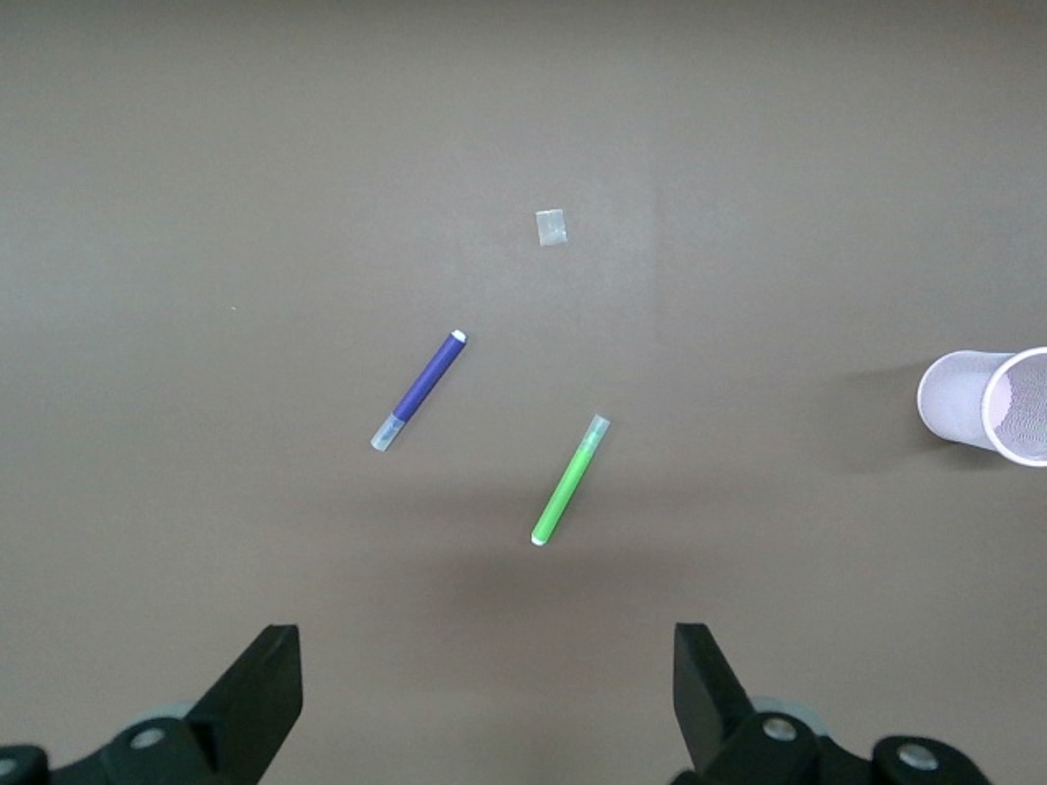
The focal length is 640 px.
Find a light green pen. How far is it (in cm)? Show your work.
Location: (576, 470)
Endpoints: (536, 543), (603, 419)
Size in pixels = sqrt((603 - 536)**2 + (543 - 419)**2) = 141 px
Physical size ~ 12.9 cm
Distance from the camera = focal length * physical size / size in pixels = 640 * 12.9 / 141 = 58.6 cm
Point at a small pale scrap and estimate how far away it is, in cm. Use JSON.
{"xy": [550, 219], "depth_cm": 56.4}
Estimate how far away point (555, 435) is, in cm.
58.1
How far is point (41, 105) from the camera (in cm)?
57.7
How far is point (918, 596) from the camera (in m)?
0.58
